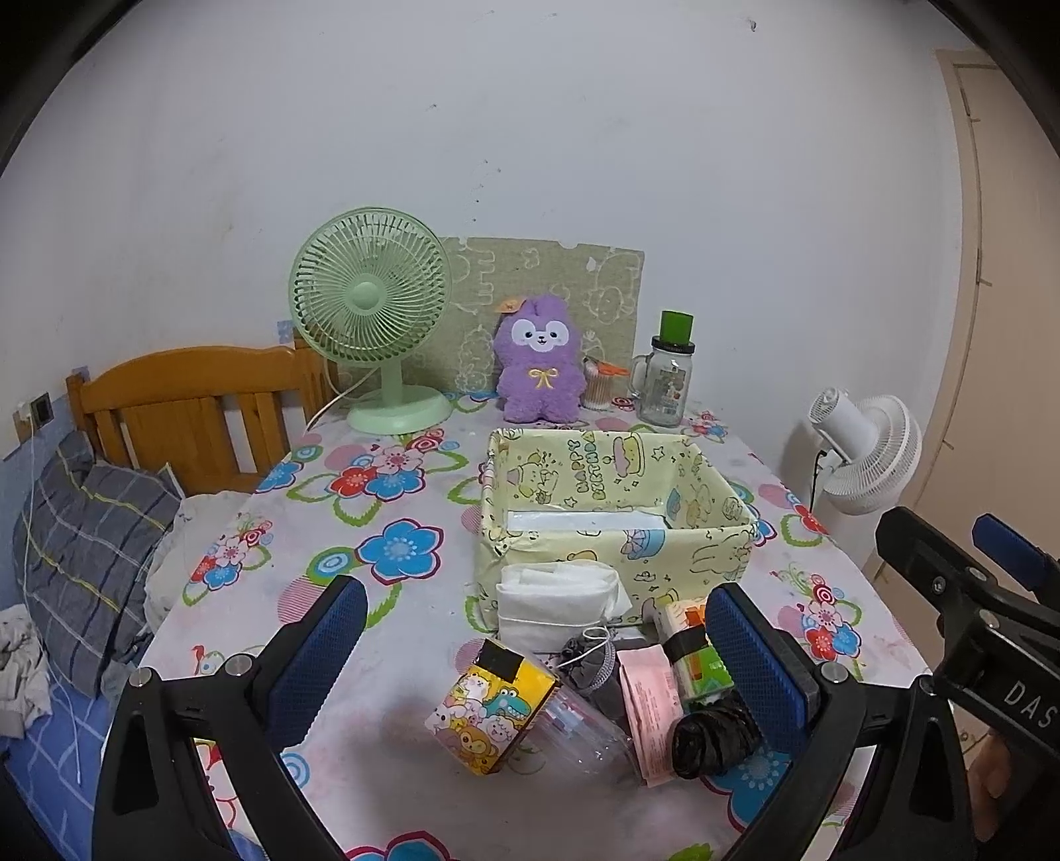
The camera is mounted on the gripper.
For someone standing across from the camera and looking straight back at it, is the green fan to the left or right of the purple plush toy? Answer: right
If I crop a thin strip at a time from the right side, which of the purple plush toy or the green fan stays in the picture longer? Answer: the green fan
